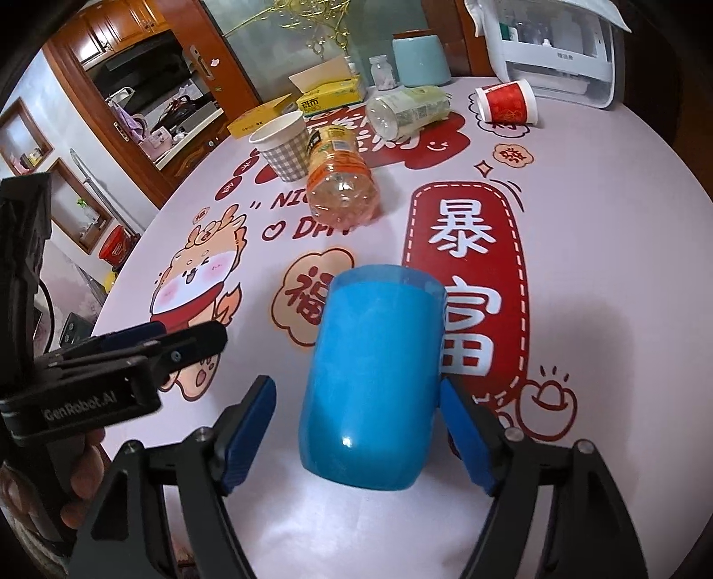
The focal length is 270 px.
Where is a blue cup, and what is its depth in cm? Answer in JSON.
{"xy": [372, 386], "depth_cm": 11.1}
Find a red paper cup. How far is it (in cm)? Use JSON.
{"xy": [508, 103], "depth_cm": 23.7}
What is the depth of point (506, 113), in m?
0.251
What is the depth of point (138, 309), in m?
0.322
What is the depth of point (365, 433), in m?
0.102
